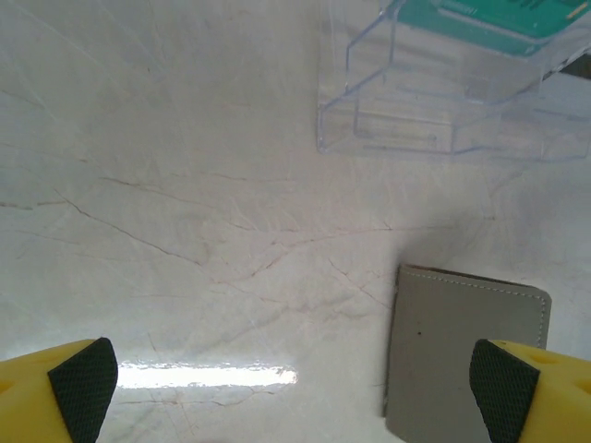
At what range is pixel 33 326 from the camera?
5.59 inches

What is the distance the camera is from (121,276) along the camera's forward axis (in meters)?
0.154

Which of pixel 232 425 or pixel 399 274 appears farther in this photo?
pixel 399 274

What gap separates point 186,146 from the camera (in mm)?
160

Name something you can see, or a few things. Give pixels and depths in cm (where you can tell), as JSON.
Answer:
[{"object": "clear stand", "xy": [434, 111]}, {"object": "card holder", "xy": [462, 360], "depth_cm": 19.1}]

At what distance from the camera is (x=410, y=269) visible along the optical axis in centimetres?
21.7

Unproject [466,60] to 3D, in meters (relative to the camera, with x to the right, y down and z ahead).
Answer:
(0.113, -0.104, 0.230)

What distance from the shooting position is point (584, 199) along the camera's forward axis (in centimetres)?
31.2

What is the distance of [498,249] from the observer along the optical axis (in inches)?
10.49

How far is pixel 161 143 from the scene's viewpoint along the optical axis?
156 millimetres

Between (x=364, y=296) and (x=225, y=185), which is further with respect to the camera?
(x=364, y=296)

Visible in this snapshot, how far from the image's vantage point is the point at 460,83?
23.0 centimetres

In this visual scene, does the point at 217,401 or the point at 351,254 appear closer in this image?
the point at 217,401

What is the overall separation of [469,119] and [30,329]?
265 millimetres

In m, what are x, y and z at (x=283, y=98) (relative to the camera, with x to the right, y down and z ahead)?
(-0.004, -0.061, 0.178)

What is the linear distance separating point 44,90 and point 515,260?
312mm

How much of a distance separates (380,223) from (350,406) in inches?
4.44

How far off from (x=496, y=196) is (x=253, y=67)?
195mm
